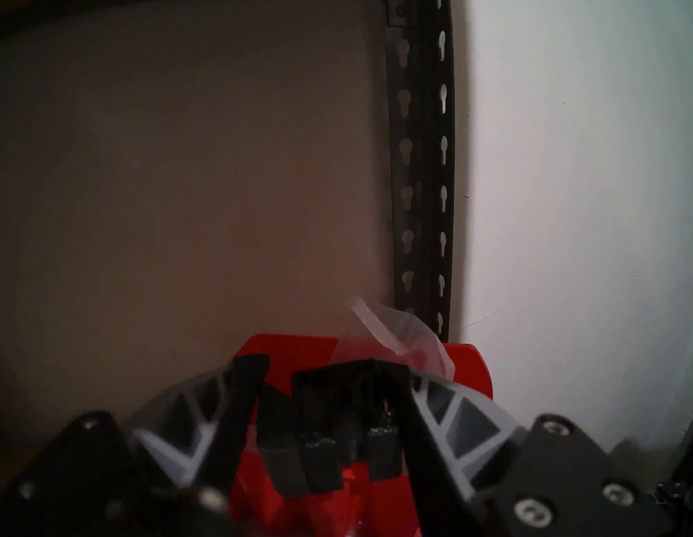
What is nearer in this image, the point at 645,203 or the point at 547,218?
the point at 547,218

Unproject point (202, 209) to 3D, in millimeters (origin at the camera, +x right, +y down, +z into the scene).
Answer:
(-112, -47, 254)

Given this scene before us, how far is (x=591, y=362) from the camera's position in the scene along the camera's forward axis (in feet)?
1.54

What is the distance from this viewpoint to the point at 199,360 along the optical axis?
0.30 metres

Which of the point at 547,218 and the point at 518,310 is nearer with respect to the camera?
the point at 547,218

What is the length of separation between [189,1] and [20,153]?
166 millimetres

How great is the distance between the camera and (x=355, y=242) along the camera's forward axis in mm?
300

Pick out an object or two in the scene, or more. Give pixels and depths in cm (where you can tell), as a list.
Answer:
- red case (476,375): 20.3 cm
- black ridged block (331,432)

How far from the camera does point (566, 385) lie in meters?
0.47

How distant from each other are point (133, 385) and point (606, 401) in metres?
0.69

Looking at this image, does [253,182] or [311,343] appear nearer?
[311,343]

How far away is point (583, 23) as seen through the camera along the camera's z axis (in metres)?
0.30

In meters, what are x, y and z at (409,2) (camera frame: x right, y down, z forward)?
(0.050, -0.202, 0.235)

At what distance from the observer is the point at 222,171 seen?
24.9 centimetres

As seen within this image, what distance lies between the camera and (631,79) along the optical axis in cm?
33.5

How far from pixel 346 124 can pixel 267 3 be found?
0.10 metres

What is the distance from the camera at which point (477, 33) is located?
275 mm

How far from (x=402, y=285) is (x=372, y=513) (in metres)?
0.20
